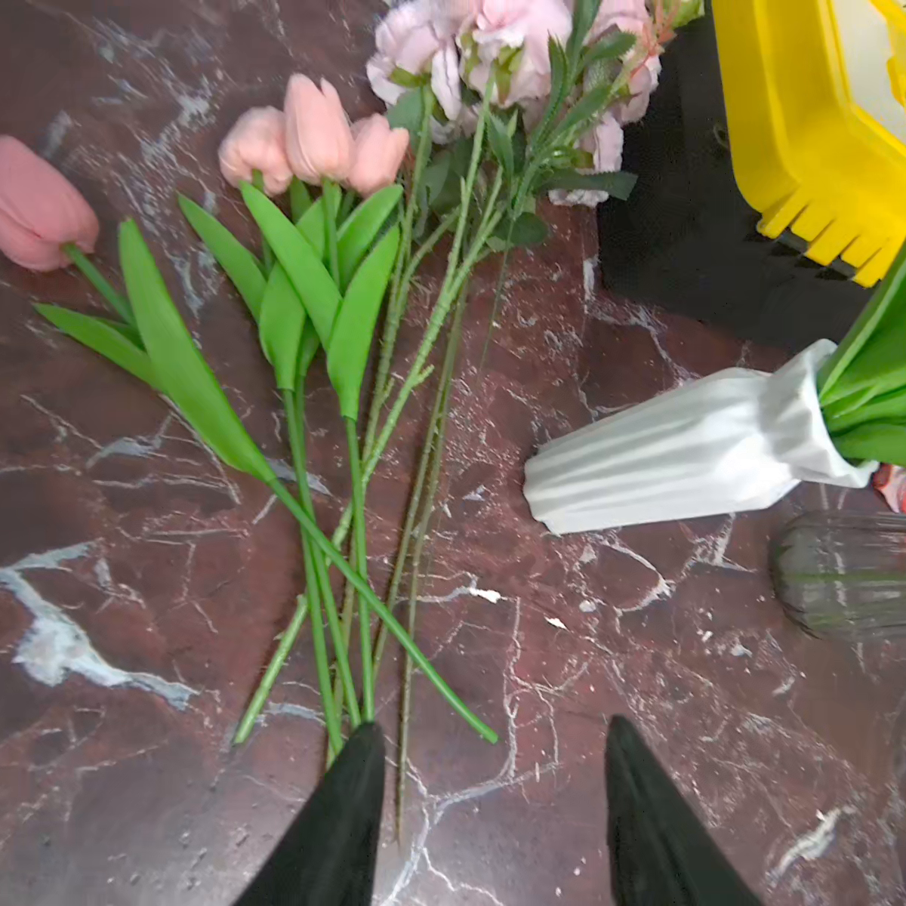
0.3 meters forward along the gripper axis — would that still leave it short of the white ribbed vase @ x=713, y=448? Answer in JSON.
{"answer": false}
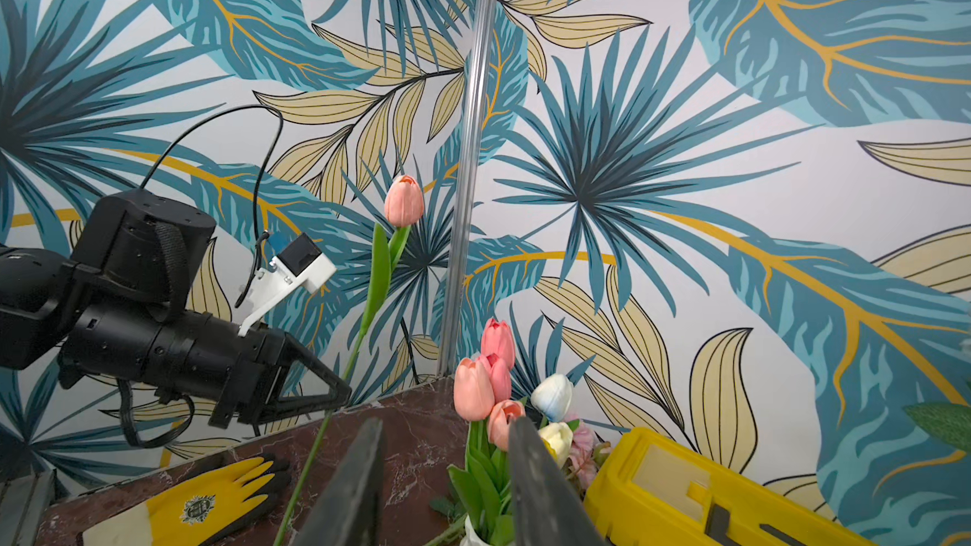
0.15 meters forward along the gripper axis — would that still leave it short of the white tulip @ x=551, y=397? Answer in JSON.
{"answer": true}
